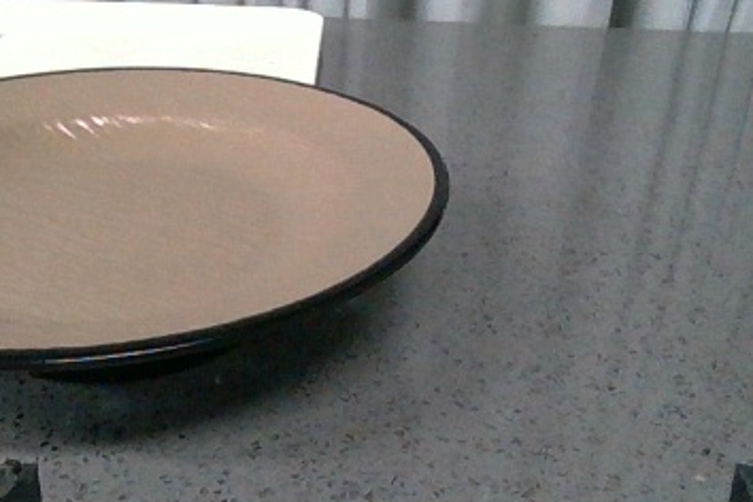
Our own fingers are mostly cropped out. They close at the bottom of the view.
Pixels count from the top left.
To reach the plate at (69, 222), the hand has to go left.
The fingertips would come level with the plate at (69, 222) after a forward move of 21 centimetres.
